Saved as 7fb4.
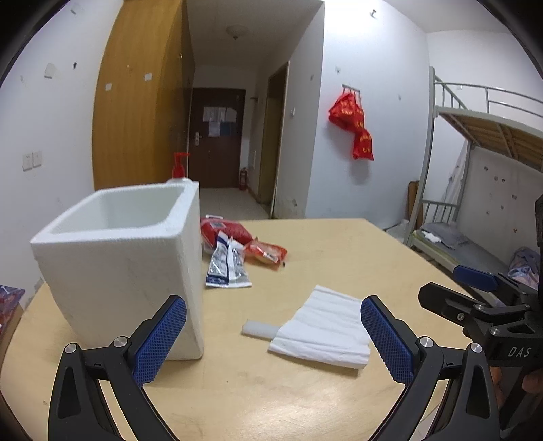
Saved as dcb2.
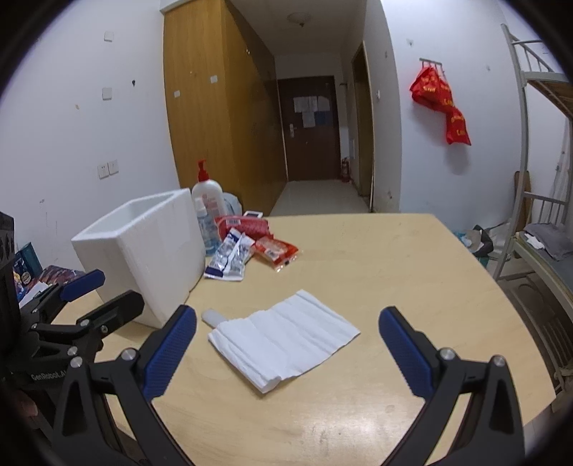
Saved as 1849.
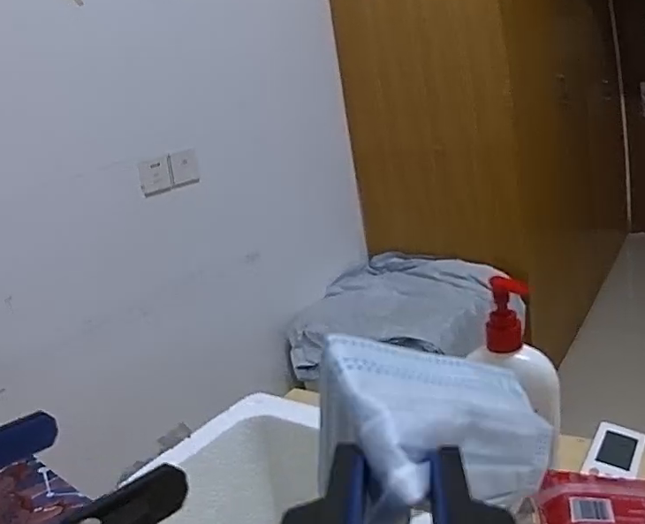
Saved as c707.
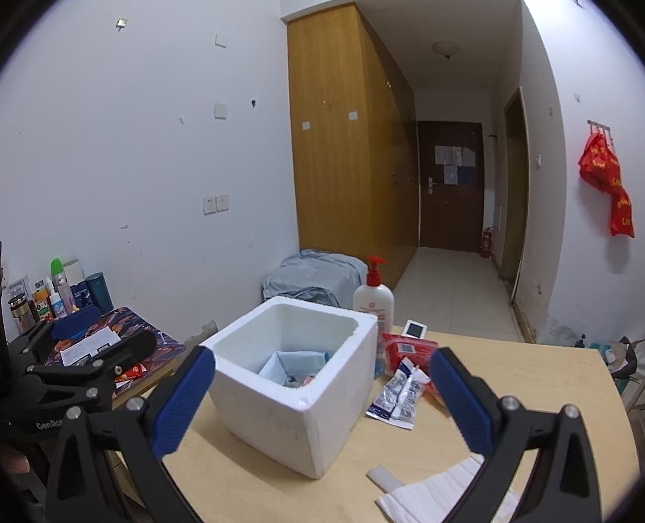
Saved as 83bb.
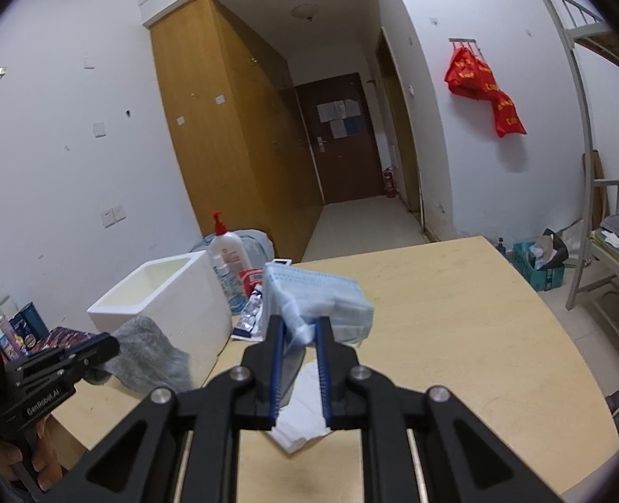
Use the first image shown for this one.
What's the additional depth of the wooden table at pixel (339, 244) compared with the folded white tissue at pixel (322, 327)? 0.257 m.
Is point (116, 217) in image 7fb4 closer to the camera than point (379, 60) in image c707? Yes.
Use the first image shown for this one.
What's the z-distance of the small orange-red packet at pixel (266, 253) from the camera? 0.396 m.
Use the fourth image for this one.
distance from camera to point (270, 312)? 0.382 m.
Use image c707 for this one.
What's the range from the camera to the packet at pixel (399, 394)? 0.359 m.
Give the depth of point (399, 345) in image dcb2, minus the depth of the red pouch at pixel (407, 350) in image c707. -0.329 m.
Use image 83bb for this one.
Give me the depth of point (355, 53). 3.171 m.
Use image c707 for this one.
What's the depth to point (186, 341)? 1.143 m.
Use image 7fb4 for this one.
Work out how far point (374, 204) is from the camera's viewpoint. 2.002 m.
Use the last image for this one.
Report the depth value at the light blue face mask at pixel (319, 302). 0.123 m.
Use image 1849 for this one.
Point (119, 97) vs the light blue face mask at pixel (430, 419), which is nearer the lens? The light blue face mask at pixel (430, 419).
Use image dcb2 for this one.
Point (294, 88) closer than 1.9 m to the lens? No.
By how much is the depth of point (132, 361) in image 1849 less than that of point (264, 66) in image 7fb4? 1.477 m.
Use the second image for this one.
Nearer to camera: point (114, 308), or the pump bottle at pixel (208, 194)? Point (114, 308).
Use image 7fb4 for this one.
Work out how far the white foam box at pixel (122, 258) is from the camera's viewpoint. 0.127 m.
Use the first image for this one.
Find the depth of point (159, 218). 0.273 m.
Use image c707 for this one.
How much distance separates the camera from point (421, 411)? 0.338 m.
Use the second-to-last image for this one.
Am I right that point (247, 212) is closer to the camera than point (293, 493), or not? No.
